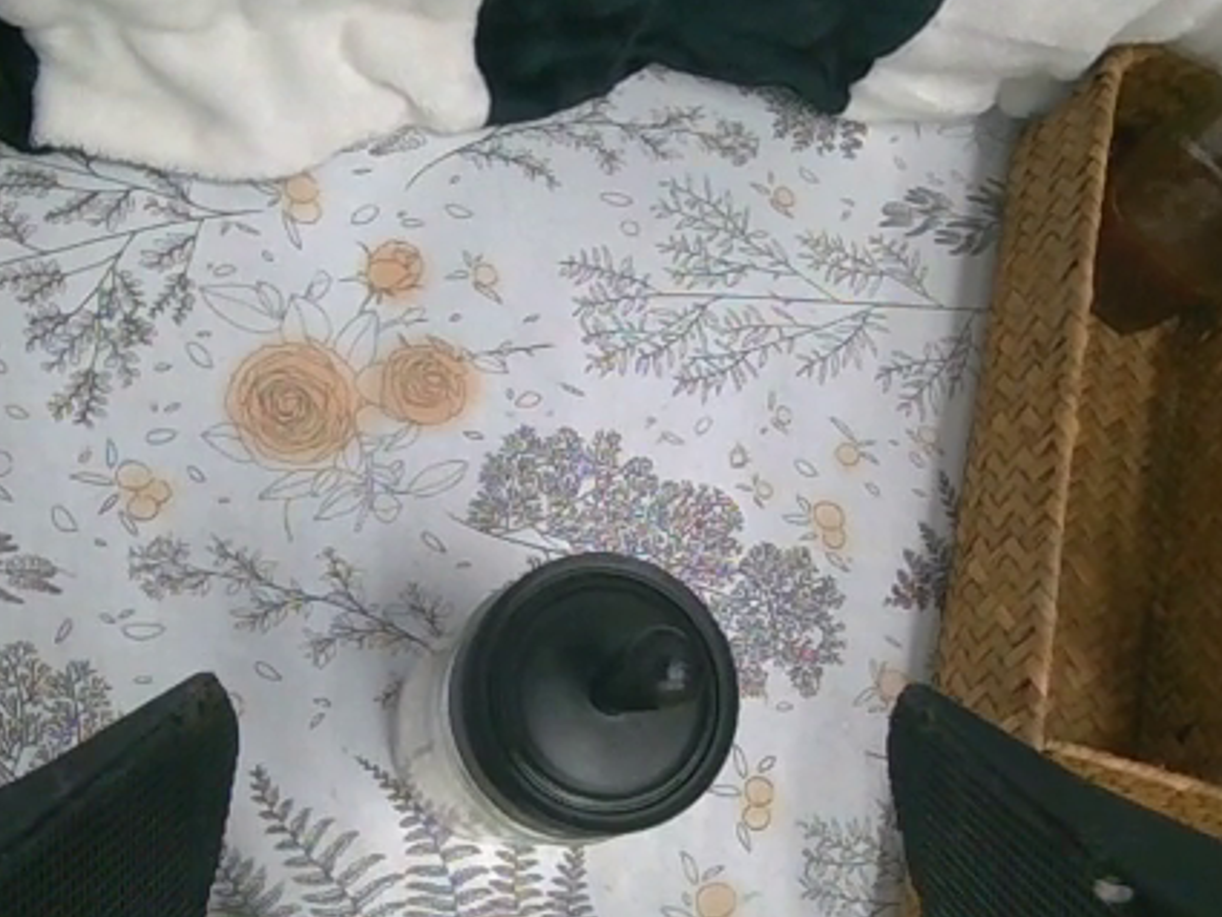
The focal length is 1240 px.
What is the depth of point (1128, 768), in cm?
35.8
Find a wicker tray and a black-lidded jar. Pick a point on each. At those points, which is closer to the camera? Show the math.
Wicker tray: pixel (1108, 651), depth ≈ 43.5 cm
Black-lidded jar: pixel (564, 720), depth ≈ 26.0 cm
Comparison: 26.0 < 43.5
Closer: black-lidded jar
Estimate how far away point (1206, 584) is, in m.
0.411
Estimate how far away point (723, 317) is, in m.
0.423
